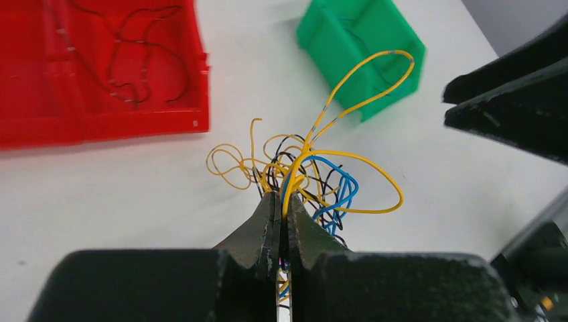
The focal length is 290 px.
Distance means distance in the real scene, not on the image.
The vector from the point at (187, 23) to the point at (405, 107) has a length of 335 millimetres.
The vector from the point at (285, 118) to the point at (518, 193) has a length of 415 millimetres.
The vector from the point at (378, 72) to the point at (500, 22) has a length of 358 millimetres.
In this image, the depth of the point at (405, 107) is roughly 458 millimetres.
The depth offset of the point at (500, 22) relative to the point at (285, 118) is 213 millimetres.
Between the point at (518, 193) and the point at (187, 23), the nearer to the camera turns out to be the point at (187, 23).
